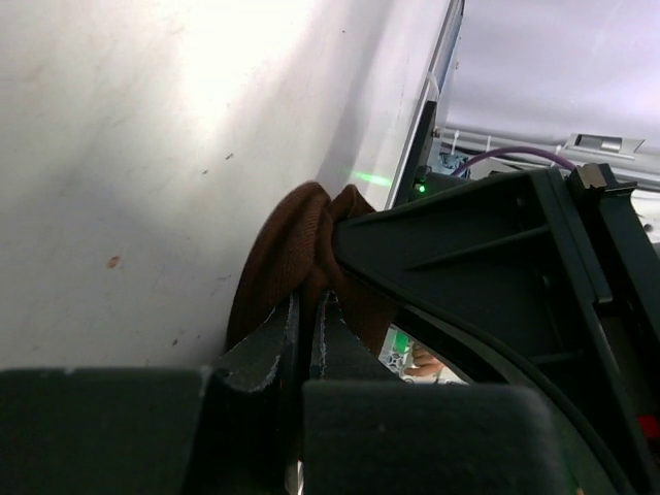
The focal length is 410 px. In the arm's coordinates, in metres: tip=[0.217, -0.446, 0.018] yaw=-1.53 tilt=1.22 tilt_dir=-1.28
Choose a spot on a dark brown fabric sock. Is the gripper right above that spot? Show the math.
Dark brown fabric sock: at (292, 257)
Where the gripper would land: (312, 298)
Error right in the picture ≈ -0.007 m
Error up in the picture ≈ 0.023 m
Picture right, in the arm's axes = (cos(yaw), sin(yaw)) = (cos(-1.53), sin(-1.53)) = (0.041, -0.999)
Picture up, in the arm's axes = (-sin(yaw), cos(yaw)) = (0.999, 0.041)
Move = error right × picture right + error up × picture up = -0.007 × (0.041, -0.999) + 0.023 × (0.999, 0.041) = (0.023, 0.008) m
Target = tip + move = (0.217, -0.446) + (0.023, 0.008) = (0.240, -0.438) m
Distance to move = √(0.023² + 0.008²) = 0.024 m
Lined up (within 0.02 m)? 0.024 ≥ 0.02, so no
